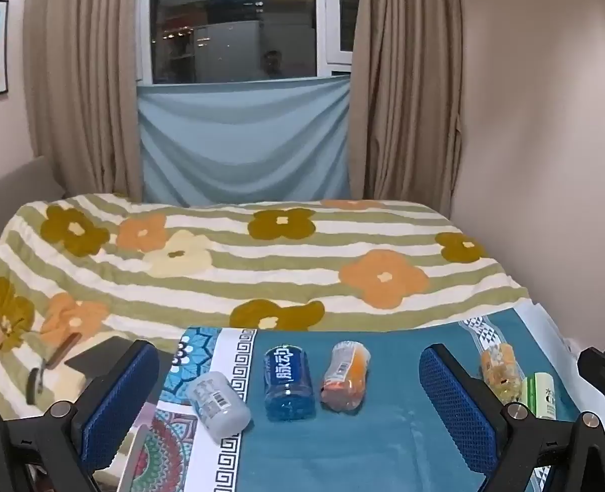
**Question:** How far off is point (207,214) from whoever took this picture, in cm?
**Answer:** 121.8 centimetres.

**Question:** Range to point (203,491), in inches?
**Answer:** 10.4 inches.

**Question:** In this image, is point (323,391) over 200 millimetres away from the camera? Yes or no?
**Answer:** Yes.

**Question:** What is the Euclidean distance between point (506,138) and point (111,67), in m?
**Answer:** 1.722 metres.

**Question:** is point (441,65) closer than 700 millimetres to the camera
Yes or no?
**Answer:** No.

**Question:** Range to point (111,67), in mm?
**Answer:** 1027 millimetres.

